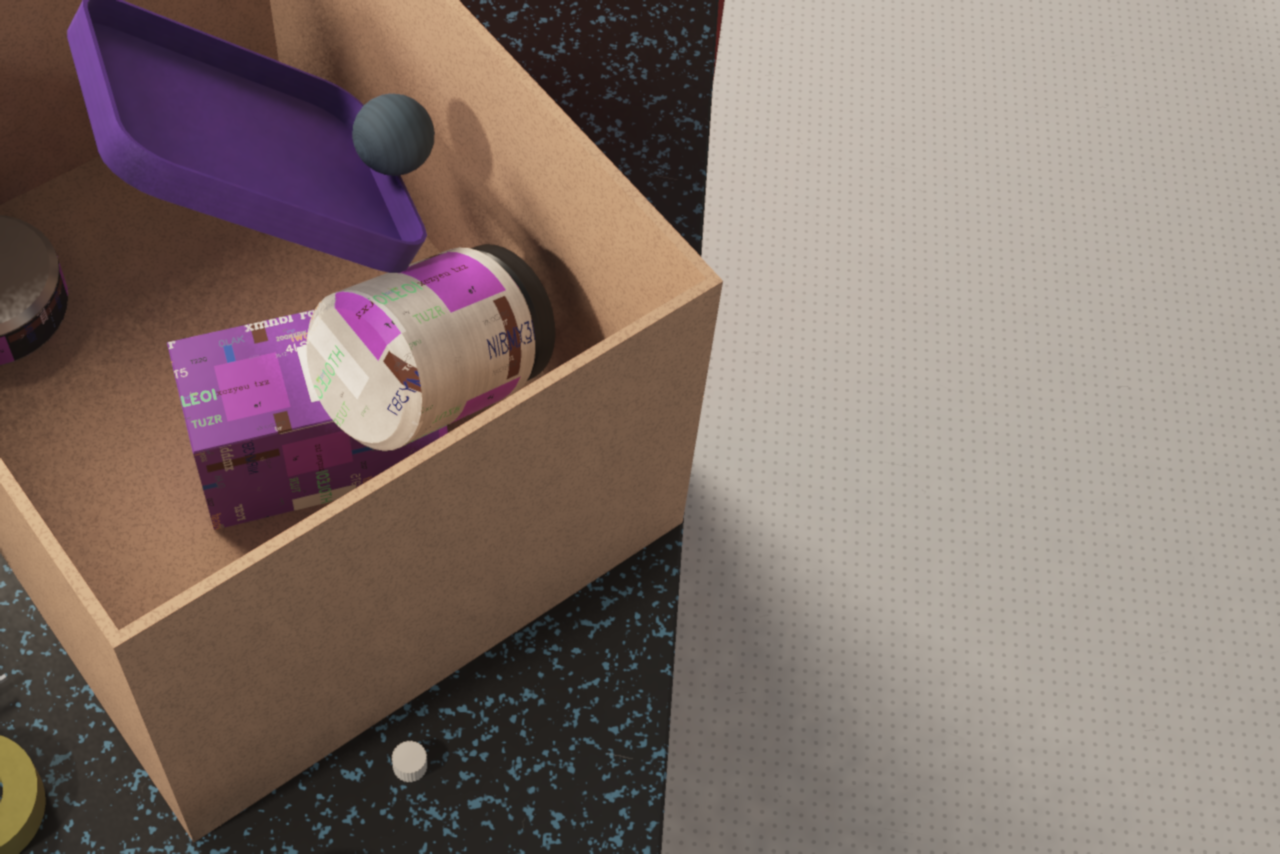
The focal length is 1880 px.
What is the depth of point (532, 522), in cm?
88.5
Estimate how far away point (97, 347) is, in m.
1.045
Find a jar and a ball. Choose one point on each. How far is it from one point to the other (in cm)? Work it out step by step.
Jar: at (429, 343), depth ~ 86.2 cm
Ball: at (393, 134), depth ~ 90.1 cm
Gap in the image plane ~ 10.4 cm
Depth gap = 90.1 - 86.2 = 3.9 cm
Straight-line distance = sqrt(gap in the image plane**2 + depth gap**2) = sqrt(10.4**2 + 3.9**2) = 11.1 cm
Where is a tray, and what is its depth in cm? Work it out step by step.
Position in the image: (236, 136)
Edge pixels: (78, 75), (414, 206)
Size in pixels = sqrt((414 - 78)**2 + (206 - 75)**2) = 361 px
Real size ~ 16.6 cm
Depth = focal length * real size / size in pixels = 1880 * 16.6 / 361 = 86.4 cm
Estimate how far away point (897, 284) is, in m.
2.045
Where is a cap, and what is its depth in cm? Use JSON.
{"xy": [409, 761], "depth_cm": 92.0}
